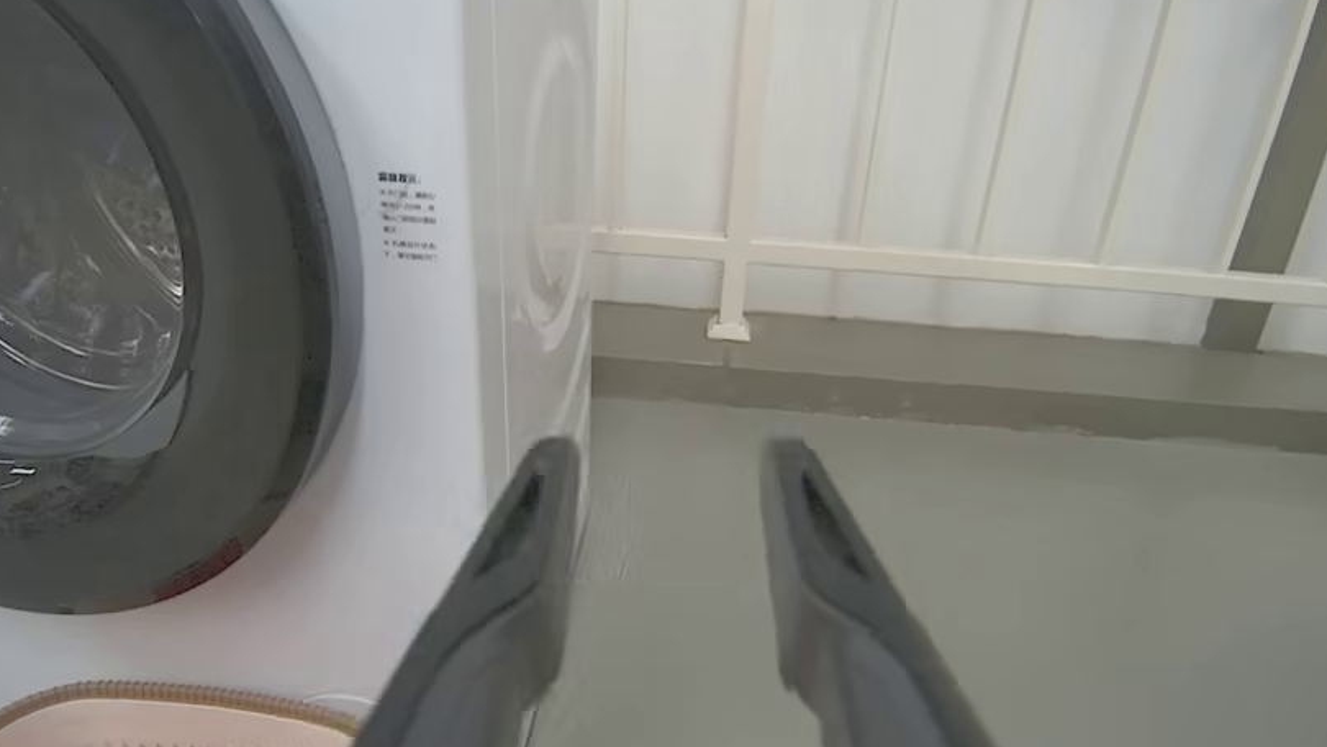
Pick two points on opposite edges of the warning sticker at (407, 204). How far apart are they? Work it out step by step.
Real size ≈ 4.7 cm
Endpoints: (405, 172), (412, 260)
Apparent size = √((412 - 405)² + (260 - 172)²) = 88 px
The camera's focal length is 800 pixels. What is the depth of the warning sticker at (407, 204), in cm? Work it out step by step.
Distance from the camera = focal length × real size / apparent size = 800 × 4.7 / 88 = 42.7 cm
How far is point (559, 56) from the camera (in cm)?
59.4
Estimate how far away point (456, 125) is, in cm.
40.6
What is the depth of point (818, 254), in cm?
127.0
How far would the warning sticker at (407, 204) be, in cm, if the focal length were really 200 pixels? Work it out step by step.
Distance from the camera = focal length × real size / apparent size = 200 × 4.7 / 88 = 10.7 cm
